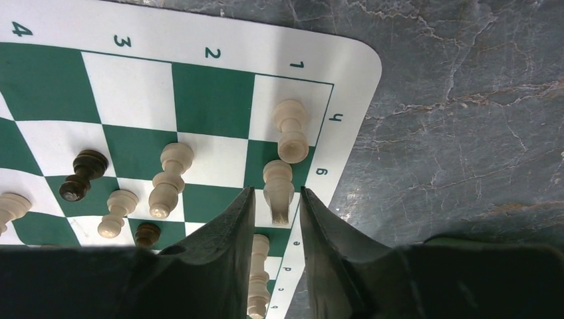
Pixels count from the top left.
**Is the pale pawn near (122, 199) in the direction the gripper goes when it moves left in the camera image?**
yes

**Ignoring the half of the frame that the dark pawn near (90, 162) is in, which half remains to look at, left or right?**
right

